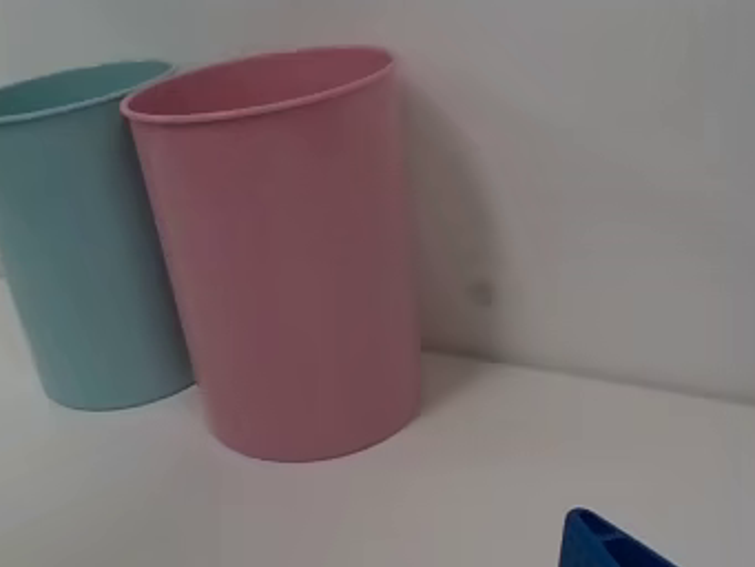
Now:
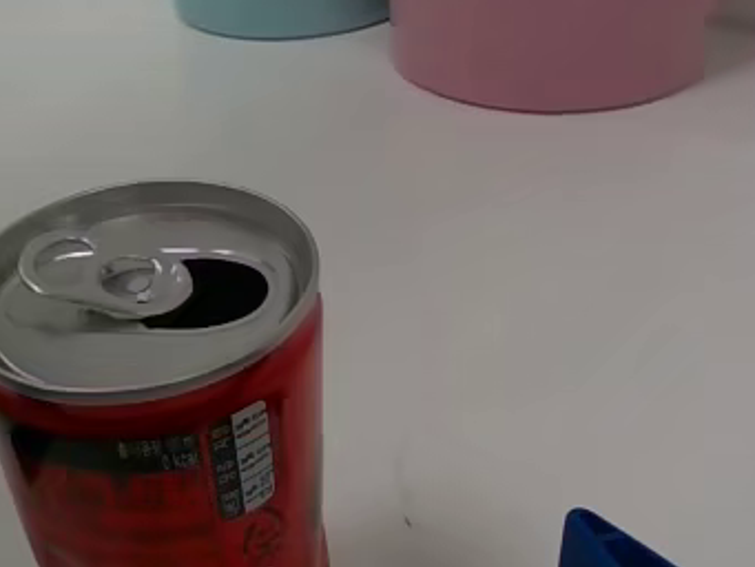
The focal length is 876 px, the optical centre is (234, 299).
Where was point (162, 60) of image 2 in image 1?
[32, 441]
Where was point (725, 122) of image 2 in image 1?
[433, 452]
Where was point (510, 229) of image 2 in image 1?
out of view
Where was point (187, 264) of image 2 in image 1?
out of view
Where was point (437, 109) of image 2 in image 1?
[237, 467]
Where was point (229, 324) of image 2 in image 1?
out of view
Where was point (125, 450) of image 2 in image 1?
out of view
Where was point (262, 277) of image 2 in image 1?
out of view
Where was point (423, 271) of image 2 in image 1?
out of view
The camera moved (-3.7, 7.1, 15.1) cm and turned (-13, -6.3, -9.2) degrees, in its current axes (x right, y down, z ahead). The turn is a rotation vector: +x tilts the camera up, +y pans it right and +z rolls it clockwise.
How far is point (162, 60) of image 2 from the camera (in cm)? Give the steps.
Match in image 1: (32, 441)
Lens distortion: small
With the camera's turn undone = (32, 441) rotated by (13, 6.3, 9.2) degrees = (129, 215)
Shift in y = 215 - 60 = 155 px
Pixels from centre = 215 - 299 = -84 px
Depth = (focal length · move down - pixels from centre · move ahead) / shift = (876 · 7.1 - (-84) · 15.1) / 155 = (6219.6 - (-1268.4)) / 155 = 7488 / 155 = 48.3 cm
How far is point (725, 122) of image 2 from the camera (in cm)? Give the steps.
Match in image 1: (433, 452)
Lens distortion: small
With the camera's turn undone = (433, 452) rotated by (13, 6.3, 9.2) degrees = (521, 292)
Shift in x = 521 - 725 = -204 px
Pixels from centre = 521 - 234 = 287 px
Depth = (focal length · move right - pixels from centre · move ahead) / shift = (876 · (-3.7) - 287 · 15.1) / (-204) = (-3241.2 - 4333.7) / (-204) = -7574.9 / (-204) = 37.1 cm
